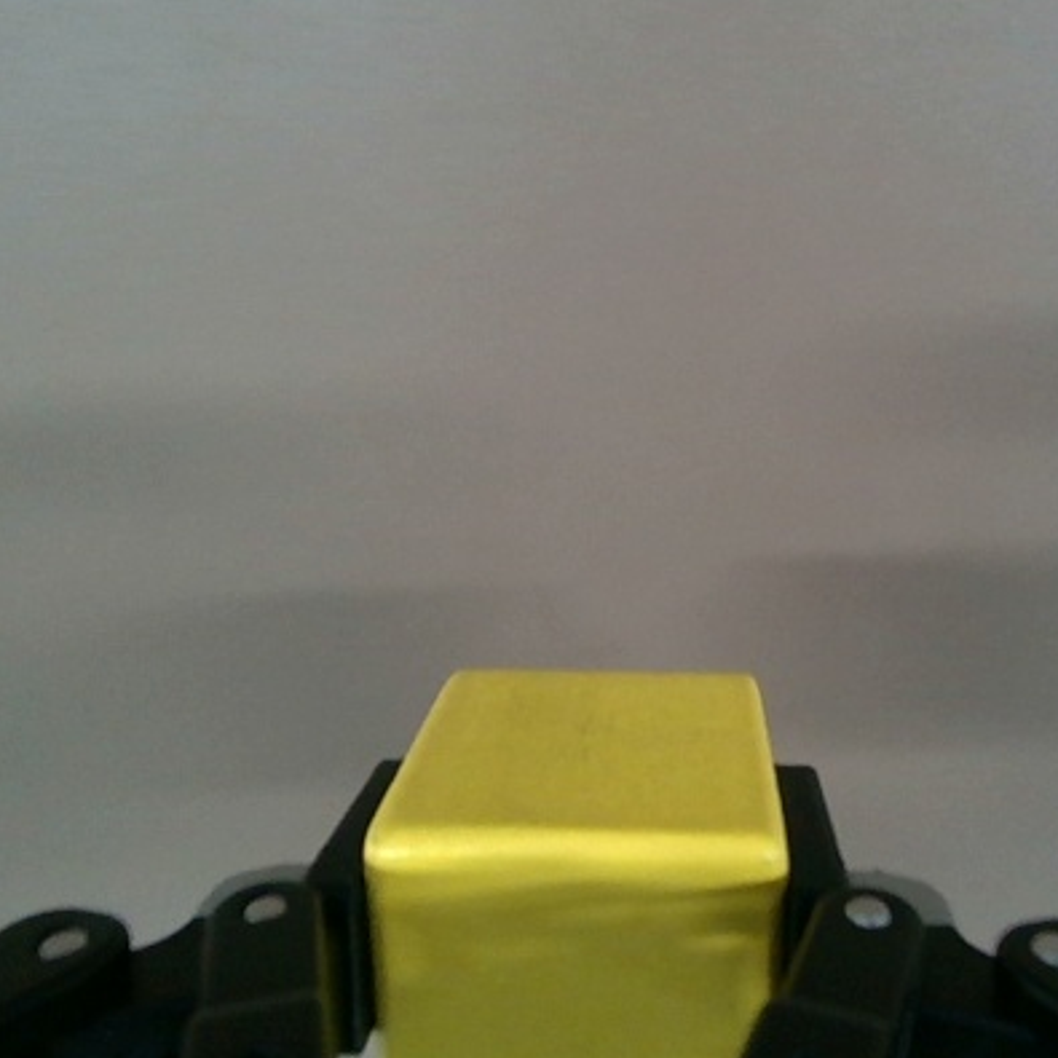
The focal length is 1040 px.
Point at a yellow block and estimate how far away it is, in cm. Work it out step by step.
Location: (577, 855)
Endpoints: (368, 878), (786, 878)
Size in pixels = 786 - 368 = 418 px
Real size: about 5.0 cm
Depth = focal length * real size / size in pixels = 1040 * 5.0 / 418 = 12.4 cm
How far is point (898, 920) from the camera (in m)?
0.11
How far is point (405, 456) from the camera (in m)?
0.28
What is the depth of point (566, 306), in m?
0.27
